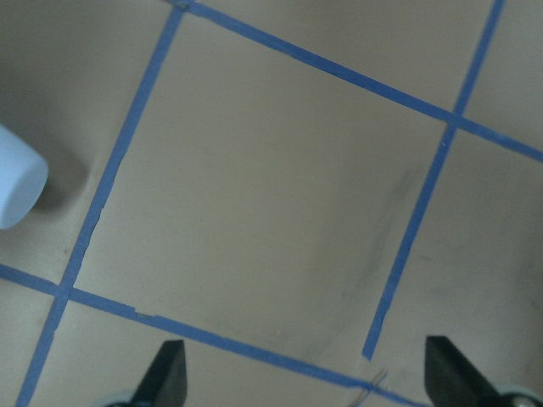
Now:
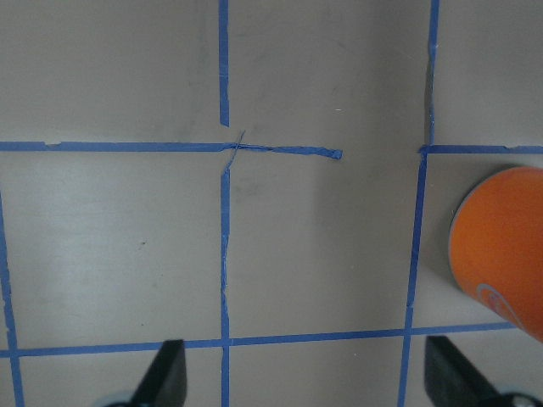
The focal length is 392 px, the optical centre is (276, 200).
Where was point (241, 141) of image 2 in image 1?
[379, 383]
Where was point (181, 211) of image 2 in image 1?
out of view
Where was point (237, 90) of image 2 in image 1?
[396, 318]
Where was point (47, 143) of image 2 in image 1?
[137, 311]
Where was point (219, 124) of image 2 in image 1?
[360, 352]
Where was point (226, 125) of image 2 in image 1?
[369, 356]
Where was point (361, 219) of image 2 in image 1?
out of view
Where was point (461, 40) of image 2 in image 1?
out of view
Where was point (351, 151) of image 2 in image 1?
out of view
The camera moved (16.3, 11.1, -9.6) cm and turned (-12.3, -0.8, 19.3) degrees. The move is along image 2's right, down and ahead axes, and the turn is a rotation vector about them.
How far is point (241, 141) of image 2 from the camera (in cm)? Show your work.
Match in image 1: (379, 383)
Lens distortion: small
Without the rotation = (379, 383) rotated by (12.3, 0.8, -19.3) degrees = (416, 249)
Disparity in x = 416 - 241 = 175 px
Pixels from centre = 416 - 276 = 140 px
Depth = (focal length * move right - pixels from centre * move ahead) / disparity = (392 * 16.3 - 140 * (-9.6)) / 175 = (6389.6 - (-1344)) / 175 = 7733.6 / 175 = 44.2 cm
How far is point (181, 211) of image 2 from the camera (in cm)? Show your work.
Match in image 1: out of view, so can't triangulate
Depth by eye ≈ 44.9 cm
